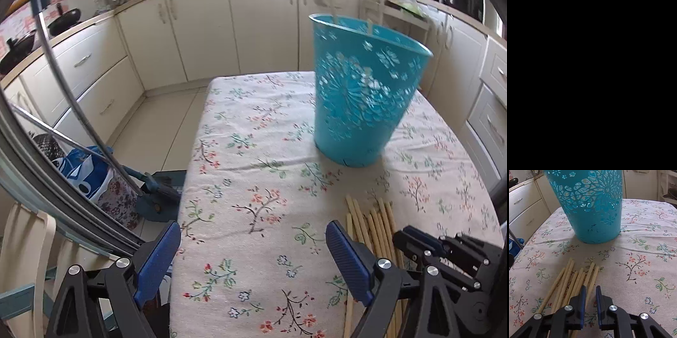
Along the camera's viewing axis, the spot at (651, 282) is 120 millimetres out.
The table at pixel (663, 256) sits 143 millimetres from the camera.
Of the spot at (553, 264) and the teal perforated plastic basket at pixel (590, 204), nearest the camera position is the teal perforated plastic basket at pixel (590, 204).
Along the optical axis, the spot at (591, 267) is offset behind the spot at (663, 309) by 66 millimetres.
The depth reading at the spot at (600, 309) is 74 millimetres.
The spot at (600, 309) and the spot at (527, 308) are 129 millimetres apart.
